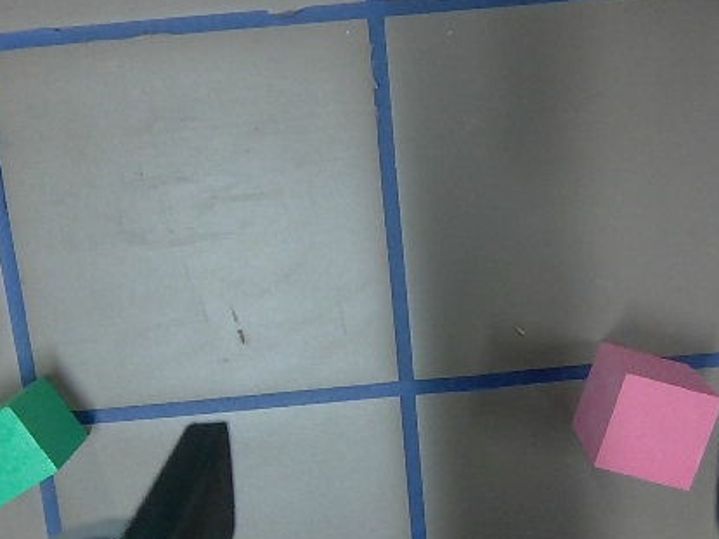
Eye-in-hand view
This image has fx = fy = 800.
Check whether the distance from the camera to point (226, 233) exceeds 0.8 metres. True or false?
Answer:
false
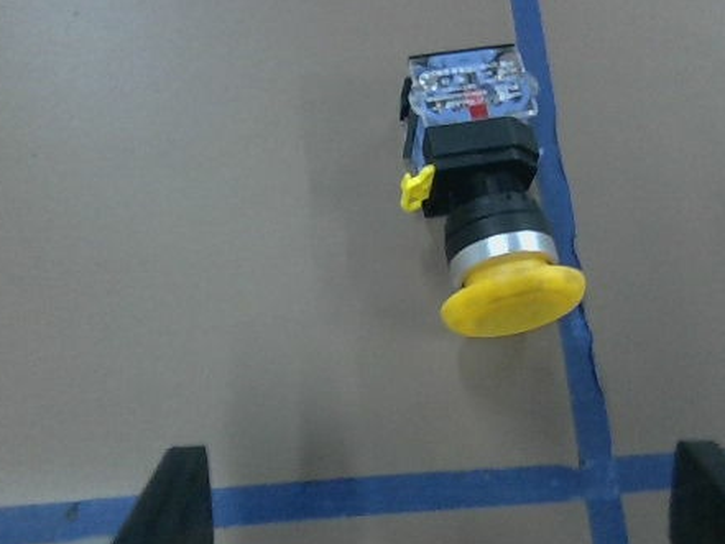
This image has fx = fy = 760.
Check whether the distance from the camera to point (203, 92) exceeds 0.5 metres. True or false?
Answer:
false
